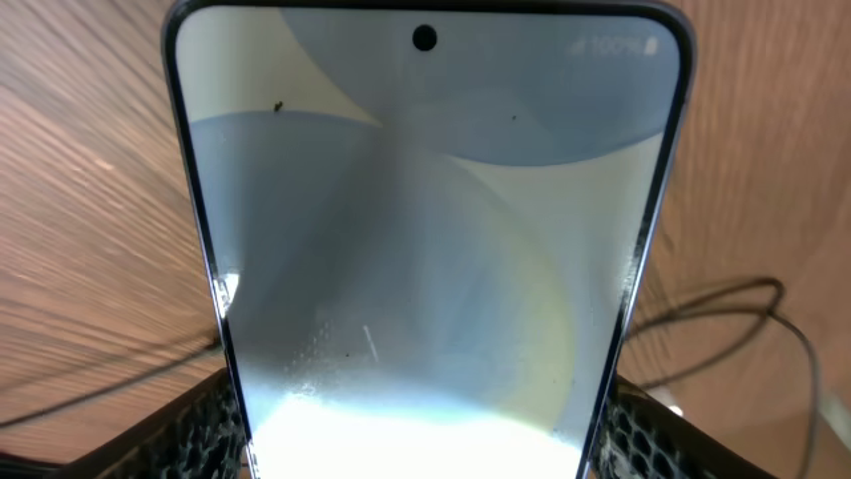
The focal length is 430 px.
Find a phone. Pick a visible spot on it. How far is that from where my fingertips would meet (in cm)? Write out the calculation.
Where the fingertips would meet: pixel (422, 393), depth ≈ 9.5 cm
Phone: pixel (430, 140), depth ≈ 6.4 cm
Ahead = object depth − fingertip depth = 6.4 − 9.5 = -3.1 cm
Right of the fingertips ≈ 0.1 cm
Down from the fingertips ≈ -4.8 cm
Total distance = √(ahead² + right² + down²) = √((-3.1)² + 0.1² + (-4.8)²) = 5.7 cm
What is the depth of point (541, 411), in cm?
8.3
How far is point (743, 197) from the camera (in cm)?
23.4
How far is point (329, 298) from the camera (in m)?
0.075
